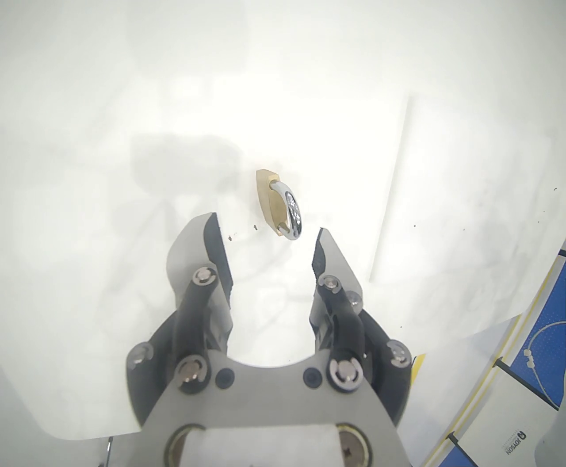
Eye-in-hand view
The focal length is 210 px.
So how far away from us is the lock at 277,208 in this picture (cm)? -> 15.6 cm
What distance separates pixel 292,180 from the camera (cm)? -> 17.6 cm
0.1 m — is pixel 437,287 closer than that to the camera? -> No
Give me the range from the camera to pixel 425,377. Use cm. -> 189.4 cm
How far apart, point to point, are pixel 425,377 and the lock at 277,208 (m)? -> 2.643 m
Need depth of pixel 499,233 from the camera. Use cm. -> 30.5 cm
